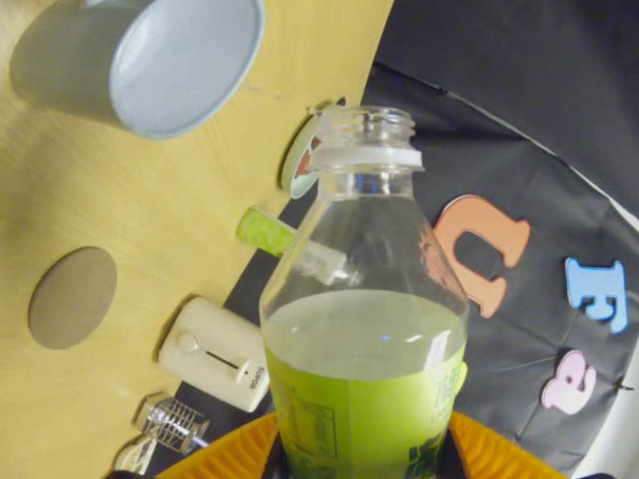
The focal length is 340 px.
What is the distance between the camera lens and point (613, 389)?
82.0 centimetres

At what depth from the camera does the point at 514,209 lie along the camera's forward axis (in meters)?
0.859

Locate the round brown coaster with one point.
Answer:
(72,297)

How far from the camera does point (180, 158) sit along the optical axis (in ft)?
1.080

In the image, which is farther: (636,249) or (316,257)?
(636,249)

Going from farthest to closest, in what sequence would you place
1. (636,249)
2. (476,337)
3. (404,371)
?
1. (636,249)
2. (476,337)
3. (404,371)

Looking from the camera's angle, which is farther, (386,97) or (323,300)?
(386,97)

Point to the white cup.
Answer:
[147,47]

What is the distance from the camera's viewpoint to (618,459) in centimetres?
82.7

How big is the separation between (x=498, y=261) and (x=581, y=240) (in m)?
0.397

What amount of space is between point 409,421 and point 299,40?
0.480m

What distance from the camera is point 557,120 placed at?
2.676 feet

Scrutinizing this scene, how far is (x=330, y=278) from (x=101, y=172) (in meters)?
0.243

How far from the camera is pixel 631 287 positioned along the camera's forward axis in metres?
0.912

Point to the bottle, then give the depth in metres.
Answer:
(363, 332), 0.080 metres

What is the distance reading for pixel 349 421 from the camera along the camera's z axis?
7.8 centimetres

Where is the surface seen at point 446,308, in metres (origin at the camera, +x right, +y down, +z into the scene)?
(0.033, 0.020, 0.083)

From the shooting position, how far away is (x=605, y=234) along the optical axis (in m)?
0.920

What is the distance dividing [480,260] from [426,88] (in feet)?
1.980

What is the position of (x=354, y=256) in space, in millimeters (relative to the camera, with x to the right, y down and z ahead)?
(9, 5, 87)
